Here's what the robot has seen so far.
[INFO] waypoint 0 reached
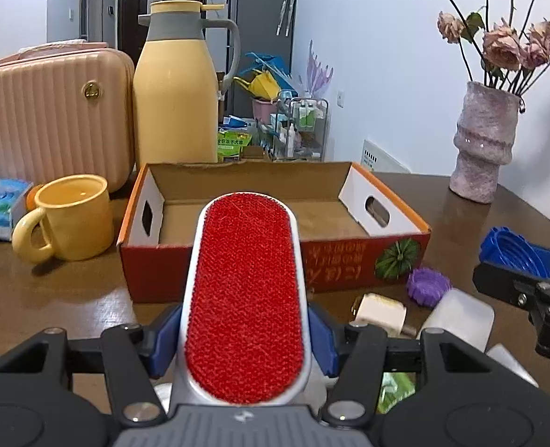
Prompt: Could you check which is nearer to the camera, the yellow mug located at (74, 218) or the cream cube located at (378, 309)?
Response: the cream cube

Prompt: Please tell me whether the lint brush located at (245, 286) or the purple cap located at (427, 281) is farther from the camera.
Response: the purple cap

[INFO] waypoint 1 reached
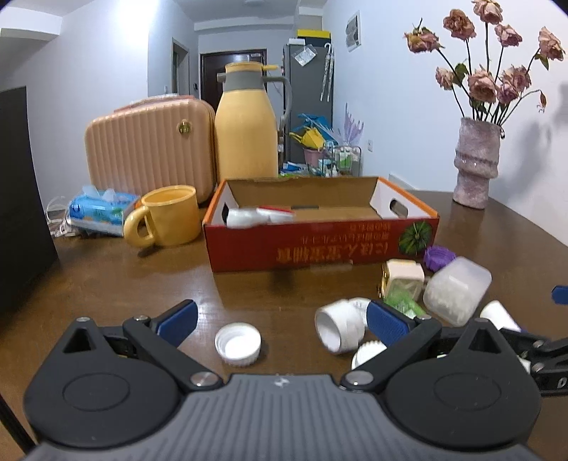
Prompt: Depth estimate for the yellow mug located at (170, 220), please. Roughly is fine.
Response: 389 mm

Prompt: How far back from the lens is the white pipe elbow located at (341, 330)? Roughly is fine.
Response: 205 mm

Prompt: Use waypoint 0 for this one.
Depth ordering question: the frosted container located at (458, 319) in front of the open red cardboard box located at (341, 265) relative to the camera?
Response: yep

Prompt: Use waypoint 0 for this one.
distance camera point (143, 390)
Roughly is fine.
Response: 65 mm

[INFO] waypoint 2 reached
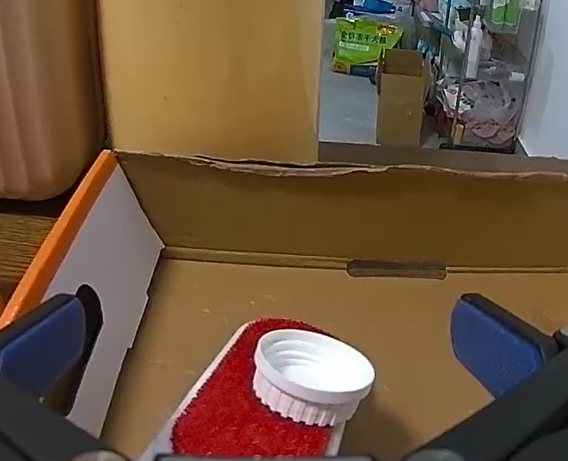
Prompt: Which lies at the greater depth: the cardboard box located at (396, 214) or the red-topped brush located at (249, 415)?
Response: the cardboard box

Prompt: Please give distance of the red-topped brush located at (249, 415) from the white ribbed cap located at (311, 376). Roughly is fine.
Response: 24 mm

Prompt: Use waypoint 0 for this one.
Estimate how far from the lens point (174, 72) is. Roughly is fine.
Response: 461 mm

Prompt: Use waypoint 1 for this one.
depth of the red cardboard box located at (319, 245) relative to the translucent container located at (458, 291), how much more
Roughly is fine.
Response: 98 mm

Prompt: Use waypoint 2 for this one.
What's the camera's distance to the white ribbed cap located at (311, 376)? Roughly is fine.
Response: 188 mm

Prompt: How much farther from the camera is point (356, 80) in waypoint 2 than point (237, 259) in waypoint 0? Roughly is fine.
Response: 2406 mm

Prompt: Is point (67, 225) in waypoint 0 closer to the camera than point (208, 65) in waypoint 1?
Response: yep

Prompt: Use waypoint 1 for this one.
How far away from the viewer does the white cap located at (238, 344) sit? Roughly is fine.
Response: 221 mm

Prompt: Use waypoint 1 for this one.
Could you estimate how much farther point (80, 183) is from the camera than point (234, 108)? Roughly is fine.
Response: 1980 mm

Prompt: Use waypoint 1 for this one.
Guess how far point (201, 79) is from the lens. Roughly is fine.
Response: 3966 mm

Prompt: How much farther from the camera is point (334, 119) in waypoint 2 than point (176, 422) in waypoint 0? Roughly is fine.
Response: 2232 mm

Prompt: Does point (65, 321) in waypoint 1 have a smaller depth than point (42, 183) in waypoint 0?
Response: yep

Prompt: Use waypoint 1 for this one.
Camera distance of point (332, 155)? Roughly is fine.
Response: 2053 mm

